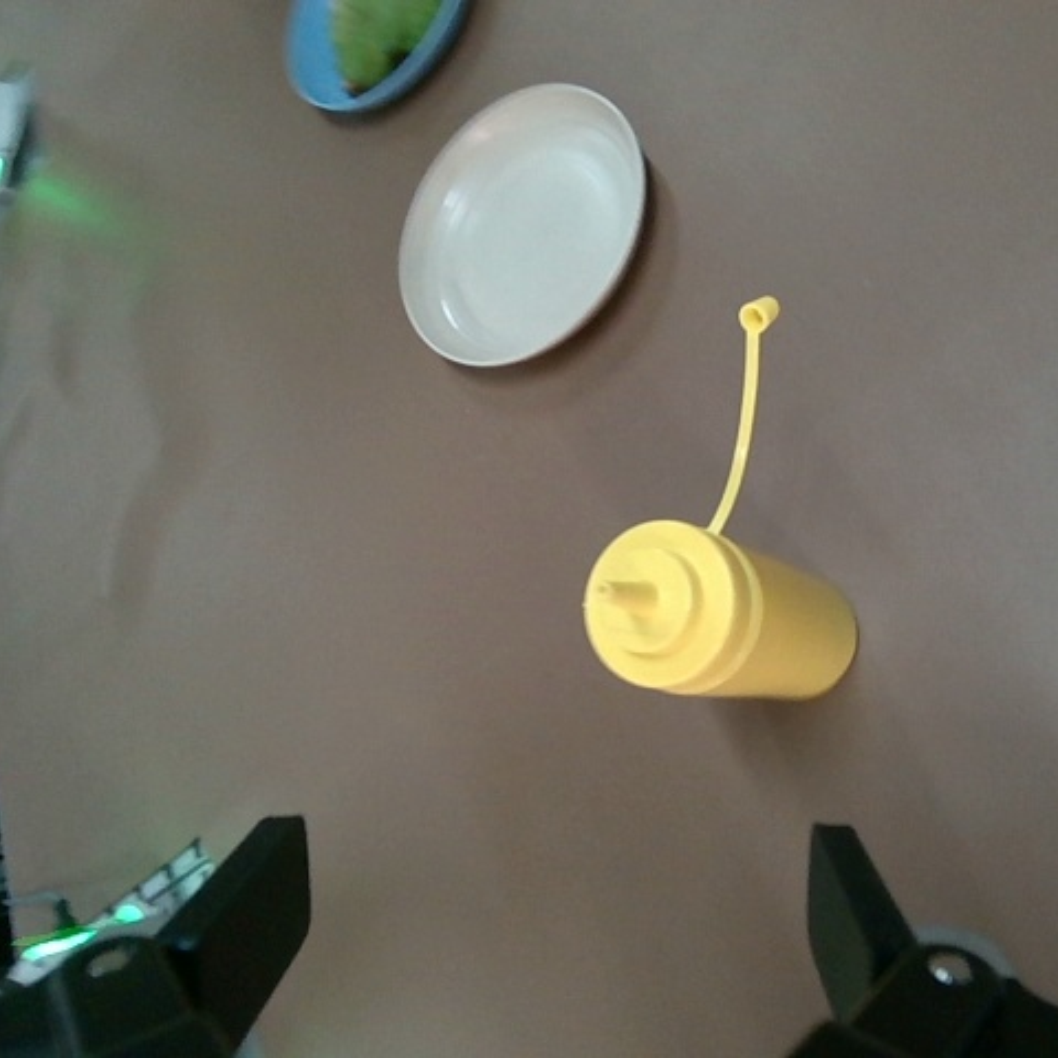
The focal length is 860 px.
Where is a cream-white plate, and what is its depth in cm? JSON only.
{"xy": [521, 230], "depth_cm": 58.7}
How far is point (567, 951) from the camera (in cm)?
48.1
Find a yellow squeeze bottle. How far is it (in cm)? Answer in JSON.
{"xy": [693, 611], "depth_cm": 29.4}
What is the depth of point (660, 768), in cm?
47.3
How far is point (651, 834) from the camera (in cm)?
46.9
